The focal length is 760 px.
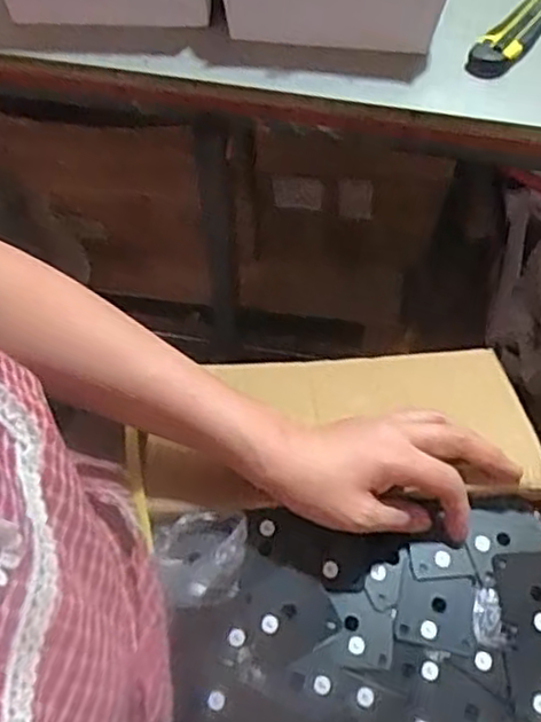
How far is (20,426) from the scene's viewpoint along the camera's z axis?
1.130 feet

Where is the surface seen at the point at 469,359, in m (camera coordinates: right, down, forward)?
(0.169, -0.002, 0.649)

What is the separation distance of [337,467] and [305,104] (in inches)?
15.58

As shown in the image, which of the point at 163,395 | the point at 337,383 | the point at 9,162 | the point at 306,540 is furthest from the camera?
the point at 9,162

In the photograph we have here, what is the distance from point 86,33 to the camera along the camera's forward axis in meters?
0.76

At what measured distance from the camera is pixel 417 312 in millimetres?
1266

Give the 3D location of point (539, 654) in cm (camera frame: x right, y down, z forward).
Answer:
(17.8, 19.3, 52.0)

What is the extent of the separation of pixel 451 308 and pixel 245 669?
0.83 metres

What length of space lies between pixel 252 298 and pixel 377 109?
64.3 centimetres

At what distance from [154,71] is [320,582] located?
49.7 centimetres

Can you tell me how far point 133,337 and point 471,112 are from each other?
0.42m

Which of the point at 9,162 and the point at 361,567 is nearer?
the point at 361,567

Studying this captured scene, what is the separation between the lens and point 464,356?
0.65 metres

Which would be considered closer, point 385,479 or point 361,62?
point 385,479

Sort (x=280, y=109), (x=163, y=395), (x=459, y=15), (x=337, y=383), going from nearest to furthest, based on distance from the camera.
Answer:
(x=163, y=395)
(x=337, y=383)
(x=280, y=109)
(x=459, y=15)

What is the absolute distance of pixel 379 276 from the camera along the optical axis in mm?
1300

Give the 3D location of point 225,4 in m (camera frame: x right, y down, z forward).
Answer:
(-0.044, -0.349, 0.721)

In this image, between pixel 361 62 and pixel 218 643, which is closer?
pixel 218 643

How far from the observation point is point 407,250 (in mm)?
1281

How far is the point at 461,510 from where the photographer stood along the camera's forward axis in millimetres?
530

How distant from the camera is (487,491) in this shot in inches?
21.84

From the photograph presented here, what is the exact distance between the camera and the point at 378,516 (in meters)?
0.51

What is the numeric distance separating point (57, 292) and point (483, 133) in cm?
45.8
